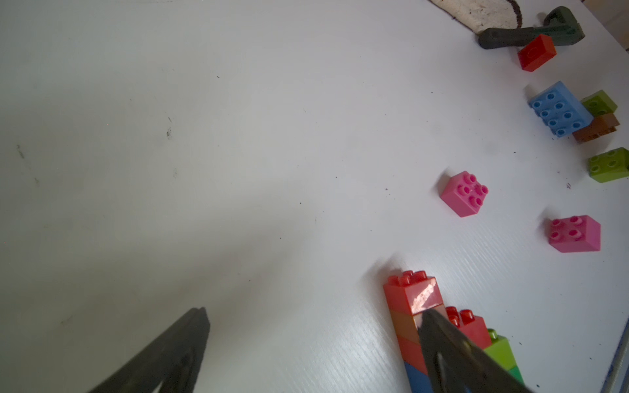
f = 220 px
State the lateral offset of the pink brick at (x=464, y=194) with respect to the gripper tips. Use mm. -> 150 right
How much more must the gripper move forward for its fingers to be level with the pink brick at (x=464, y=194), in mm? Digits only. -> 133
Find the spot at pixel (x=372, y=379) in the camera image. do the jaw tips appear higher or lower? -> higher
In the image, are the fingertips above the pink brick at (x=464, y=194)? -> no
